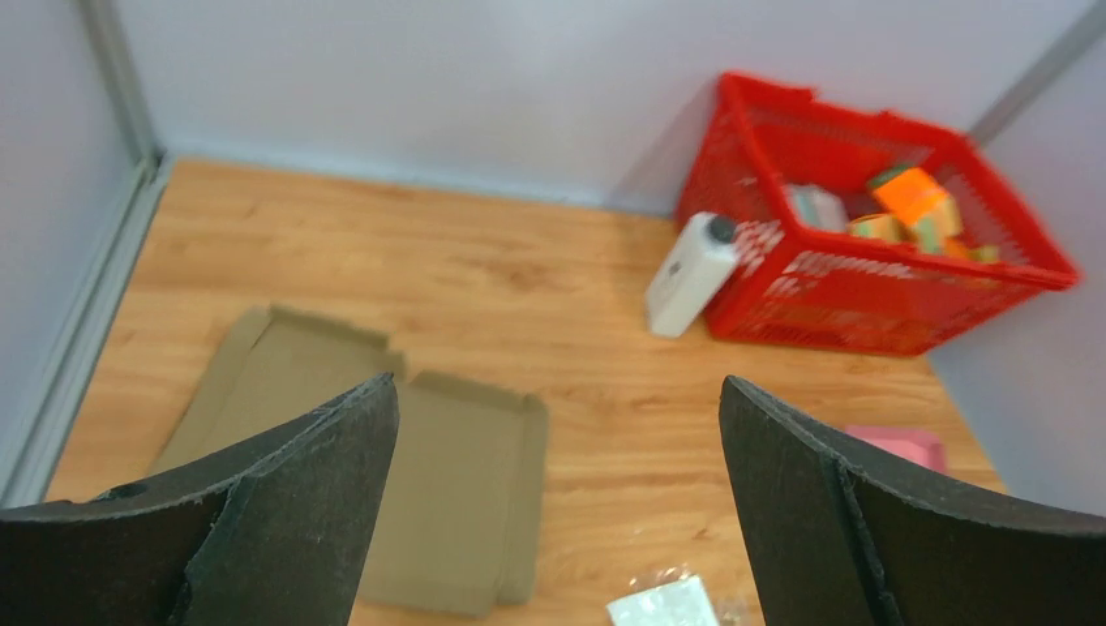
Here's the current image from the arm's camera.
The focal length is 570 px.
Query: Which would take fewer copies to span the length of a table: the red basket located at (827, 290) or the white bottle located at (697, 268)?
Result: the red basket
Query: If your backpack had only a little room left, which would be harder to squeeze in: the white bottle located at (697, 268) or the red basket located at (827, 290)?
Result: the red basket
